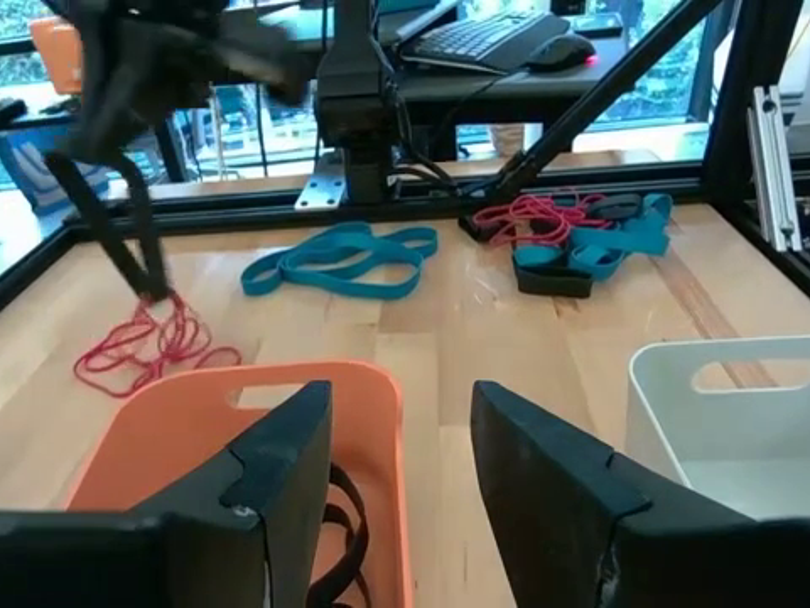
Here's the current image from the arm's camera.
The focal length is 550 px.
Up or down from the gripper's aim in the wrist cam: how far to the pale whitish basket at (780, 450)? Offset is 11.4 centimetres down.
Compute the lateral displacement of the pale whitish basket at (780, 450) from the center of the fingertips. It comes to 21.6 centimetres right.
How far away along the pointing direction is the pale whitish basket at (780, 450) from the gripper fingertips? 15.0 centimetres.
